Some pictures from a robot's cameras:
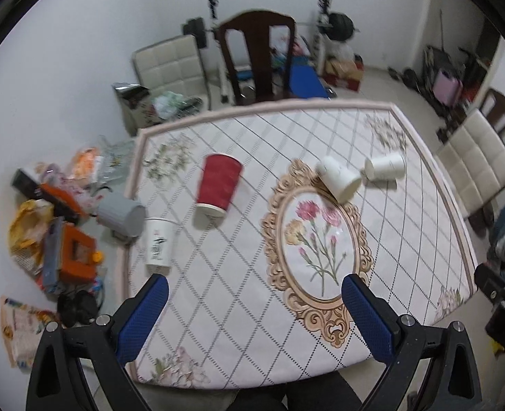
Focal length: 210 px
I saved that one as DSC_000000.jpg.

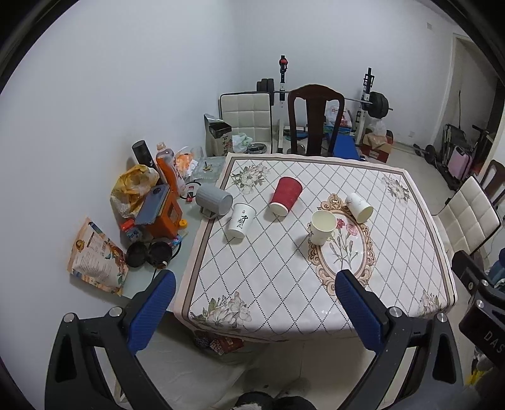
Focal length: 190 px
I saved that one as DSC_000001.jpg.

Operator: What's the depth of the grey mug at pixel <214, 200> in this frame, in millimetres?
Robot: ~598 mm
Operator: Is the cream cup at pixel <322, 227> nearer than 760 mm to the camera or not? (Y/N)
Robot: Y
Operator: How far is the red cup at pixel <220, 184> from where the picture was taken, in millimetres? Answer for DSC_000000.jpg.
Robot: ~407 mm
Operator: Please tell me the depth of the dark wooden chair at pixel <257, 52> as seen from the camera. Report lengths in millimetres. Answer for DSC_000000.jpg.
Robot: ~932 mm
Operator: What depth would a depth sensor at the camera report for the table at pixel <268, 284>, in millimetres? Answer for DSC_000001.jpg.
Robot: ~486 mm
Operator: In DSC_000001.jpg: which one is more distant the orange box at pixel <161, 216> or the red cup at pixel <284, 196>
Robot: The red cup
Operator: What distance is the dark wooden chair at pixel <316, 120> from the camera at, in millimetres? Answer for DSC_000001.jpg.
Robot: ~1246 mm
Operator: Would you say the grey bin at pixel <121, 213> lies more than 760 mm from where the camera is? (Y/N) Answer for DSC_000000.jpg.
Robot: N
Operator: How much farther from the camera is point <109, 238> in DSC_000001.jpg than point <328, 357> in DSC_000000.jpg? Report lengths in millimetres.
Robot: 207 mm
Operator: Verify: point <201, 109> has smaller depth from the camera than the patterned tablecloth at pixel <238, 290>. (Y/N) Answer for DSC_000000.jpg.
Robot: N
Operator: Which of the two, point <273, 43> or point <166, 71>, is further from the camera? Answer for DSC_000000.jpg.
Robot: Point <273, 43>
